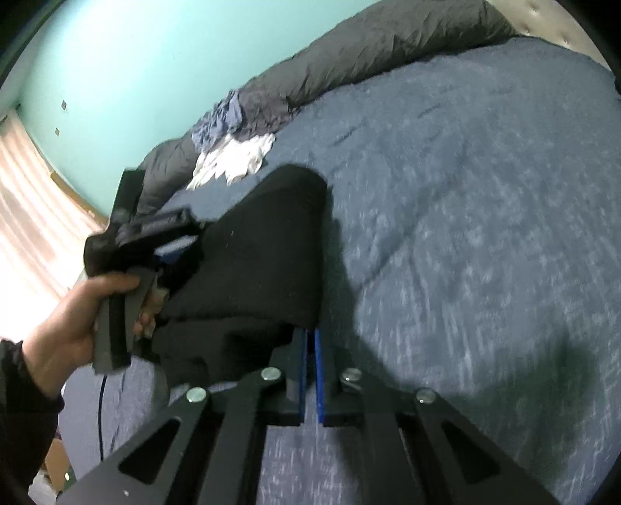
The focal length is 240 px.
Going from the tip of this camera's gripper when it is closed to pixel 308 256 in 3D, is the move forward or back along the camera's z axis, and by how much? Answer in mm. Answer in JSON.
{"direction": "forward", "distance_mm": 31}

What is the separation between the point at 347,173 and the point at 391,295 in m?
0.17

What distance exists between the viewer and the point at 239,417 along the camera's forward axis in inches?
2.17

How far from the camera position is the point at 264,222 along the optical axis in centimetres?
17.7

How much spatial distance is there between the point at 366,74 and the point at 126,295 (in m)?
0.75

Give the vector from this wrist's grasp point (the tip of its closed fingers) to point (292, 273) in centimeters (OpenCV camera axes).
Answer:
(-1.2, -3.2, 1.8)

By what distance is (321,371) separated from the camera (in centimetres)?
8.2

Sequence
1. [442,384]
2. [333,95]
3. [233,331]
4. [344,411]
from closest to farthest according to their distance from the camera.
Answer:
[344,411]
[442,384]
[233,331]
[333,95]

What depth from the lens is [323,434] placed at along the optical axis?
108mm

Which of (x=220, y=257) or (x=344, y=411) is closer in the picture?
(x=344, y=411)

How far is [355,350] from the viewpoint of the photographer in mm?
128

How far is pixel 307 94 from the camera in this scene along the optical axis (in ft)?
1.89

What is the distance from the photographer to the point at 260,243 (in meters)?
0.17

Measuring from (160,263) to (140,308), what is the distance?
6.0 cm

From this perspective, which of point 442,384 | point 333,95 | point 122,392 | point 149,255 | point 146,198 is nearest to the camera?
point 442,384

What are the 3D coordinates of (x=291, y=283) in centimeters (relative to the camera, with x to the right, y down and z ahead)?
(-1.1, 1.0, 14.3)

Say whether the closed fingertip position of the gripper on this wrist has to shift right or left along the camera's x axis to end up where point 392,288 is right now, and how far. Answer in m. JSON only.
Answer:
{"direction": "right", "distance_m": 0.049}

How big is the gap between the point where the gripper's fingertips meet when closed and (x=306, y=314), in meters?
0.01

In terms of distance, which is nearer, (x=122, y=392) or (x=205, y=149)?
(x=122, y=392)

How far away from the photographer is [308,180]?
21.9 centimetres

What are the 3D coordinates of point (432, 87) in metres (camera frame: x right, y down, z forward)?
(0.222, -0.324, 0.300)

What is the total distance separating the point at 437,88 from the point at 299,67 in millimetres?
461

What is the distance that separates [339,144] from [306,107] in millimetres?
407

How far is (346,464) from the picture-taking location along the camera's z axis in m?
0.09

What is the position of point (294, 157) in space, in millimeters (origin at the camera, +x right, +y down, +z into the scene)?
(-26, -188, 383)

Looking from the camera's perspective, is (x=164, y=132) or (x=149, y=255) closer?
(x=149, y=255)

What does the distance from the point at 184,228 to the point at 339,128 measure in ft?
1.02
